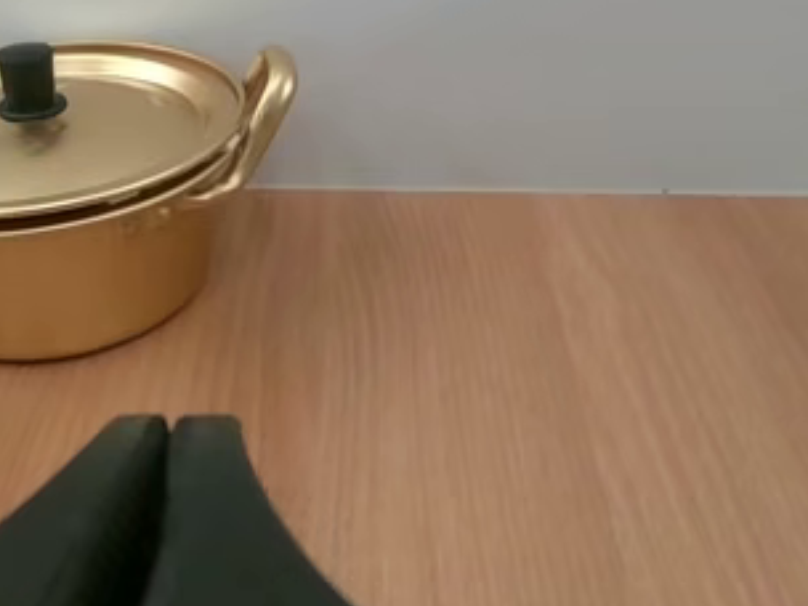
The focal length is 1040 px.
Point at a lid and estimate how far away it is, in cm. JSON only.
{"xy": [22, 131], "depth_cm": 40.1}
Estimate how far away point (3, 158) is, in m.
0.380
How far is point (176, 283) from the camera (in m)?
0.404
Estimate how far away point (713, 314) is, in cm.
40.4
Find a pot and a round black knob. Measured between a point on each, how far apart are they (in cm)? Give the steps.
Pot: at (41, 224), depth ≈ 35.0 cm
Round black knob: at (22, 65), depth ≈ 39.8 cm
Difference across the image ≈ 6.3 cm
Depth difference = 39.8 - 35.0 = 4.8 cm
Straight-line distance = sqrt(difference across the image^2 + depth difference^2) = sqrt(6.3^2 + 4.8^2) = 7.9 cm
